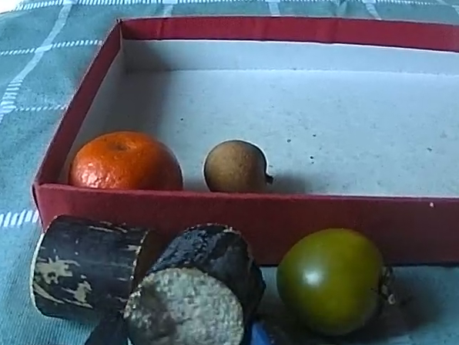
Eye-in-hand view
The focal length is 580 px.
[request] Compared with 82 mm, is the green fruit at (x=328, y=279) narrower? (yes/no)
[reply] Yes
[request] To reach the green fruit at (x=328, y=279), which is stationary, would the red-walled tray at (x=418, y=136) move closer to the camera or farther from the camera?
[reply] closer
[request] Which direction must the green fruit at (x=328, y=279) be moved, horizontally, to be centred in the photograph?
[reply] left
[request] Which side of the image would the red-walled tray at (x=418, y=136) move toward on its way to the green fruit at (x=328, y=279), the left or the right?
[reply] left
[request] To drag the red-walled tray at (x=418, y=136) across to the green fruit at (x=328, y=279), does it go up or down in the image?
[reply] down
